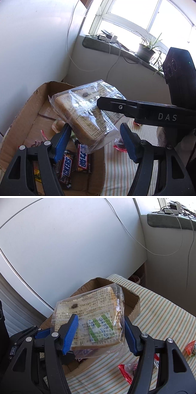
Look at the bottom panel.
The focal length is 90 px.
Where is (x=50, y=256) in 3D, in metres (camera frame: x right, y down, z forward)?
(-0.146, -0.120, 0.239)

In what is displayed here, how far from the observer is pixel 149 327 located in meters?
0.188

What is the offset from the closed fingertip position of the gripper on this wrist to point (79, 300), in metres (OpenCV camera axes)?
(-0.028, -0.026, 0.003)

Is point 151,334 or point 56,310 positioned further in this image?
point 151,334

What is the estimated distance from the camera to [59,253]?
25.1 cm

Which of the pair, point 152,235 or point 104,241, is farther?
point 152,235

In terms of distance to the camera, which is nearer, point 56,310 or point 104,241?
point 56,310

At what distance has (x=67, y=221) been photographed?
0.211 meters

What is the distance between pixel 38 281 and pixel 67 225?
0.657ft

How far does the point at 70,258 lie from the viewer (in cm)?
28.0

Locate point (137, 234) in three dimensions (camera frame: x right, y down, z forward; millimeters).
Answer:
(220, -337, 394)

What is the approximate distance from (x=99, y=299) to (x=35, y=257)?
23.8 cm

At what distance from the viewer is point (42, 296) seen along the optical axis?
278 mm

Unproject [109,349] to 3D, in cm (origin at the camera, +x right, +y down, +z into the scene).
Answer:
(1.3, 6.0, 9.2)

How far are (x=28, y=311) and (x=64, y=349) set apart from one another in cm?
46.5

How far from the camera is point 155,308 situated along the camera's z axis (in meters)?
0.209

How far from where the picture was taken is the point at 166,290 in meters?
0.543

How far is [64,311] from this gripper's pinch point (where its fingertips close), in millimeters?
55

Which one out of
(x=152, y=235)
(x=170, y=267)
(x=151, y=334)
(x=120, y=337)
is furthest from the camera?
(x=170, y=267)

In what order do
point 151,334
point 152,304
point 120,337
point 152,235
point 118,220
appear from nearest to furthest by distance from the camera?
point 120,337
point 151,334
point 152,304
point 118,220
point 152,235

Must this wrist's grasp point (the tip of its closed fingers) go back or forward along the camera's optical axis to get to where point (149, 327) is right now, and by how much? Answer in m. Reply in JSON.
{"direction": "forward", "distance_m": 0.059}

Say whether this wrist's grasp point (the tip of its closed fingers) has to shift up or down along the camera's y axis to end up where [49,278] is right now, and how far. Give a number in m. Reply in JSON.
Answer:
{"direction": "up", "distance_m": 0.089}

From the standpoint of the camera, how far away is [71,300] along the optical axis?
141mm

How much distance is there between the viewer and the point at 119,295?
4.52 inches

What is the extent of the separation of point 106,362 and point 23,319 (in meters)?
0.474

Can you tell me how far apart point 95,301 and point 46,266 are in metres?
0.223

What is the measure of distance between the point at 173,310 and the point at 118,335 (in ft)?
0.648
